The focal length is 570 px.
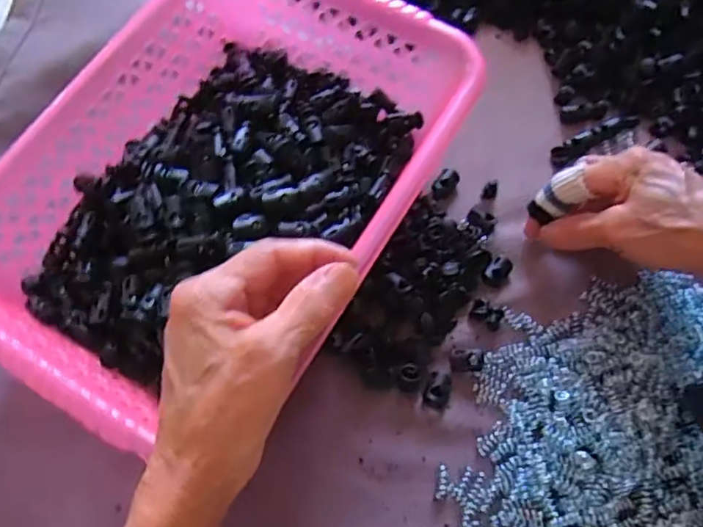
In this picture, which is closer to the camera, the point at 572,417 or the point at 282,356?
the point at 282,356

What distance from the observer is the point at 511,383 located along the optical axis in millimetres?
351

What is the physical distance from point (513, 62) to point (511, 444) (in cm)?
29.1

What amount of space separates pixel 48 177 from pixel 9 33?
7.62 inches

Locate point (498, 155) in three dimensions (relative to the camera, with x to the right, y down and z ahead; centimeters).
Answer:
(10.8, -7.9, 42.7)

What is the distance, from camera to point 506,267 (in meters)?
0.38

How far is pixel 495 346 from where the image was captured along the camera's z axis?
0.36 meters

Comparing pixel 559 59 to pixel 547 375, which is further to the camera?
pixel 559 59

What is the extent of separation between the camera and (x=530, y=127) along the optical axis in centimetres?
43.5

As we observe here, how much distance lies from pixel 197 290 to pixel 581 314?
0.25 metres

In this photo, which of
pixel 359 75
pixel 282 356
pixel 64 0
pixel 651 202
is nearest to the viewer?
pixel 282 356

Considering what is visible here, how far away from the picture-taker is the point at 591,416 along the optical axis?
1.087 feet

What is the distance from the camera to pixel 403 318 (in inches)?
14.16

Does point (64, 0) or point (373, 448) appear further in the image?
point (64, 0)

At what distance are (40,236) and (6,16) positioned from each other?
24.1 cm

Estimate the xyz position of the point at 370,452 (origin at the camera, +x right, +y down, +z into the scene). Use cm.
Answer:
(1.1, 11.4, 33.7)

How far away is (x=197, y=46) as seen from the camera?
415mm

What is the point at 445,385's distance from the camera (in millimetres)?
348

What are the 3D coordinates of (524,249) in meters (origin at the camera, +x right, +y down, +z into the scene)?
(0.116, -0.008, 0.389)

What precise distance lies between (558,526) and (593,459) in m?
0.04

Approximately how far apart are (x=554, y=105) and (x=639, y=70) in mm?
63

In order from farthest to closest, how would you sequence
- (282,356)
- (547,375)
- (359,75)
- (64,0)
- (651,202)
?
(64,0), (359,75), (547,375), (651,202), (282,356)

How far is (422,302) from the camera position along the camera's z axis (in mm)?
360
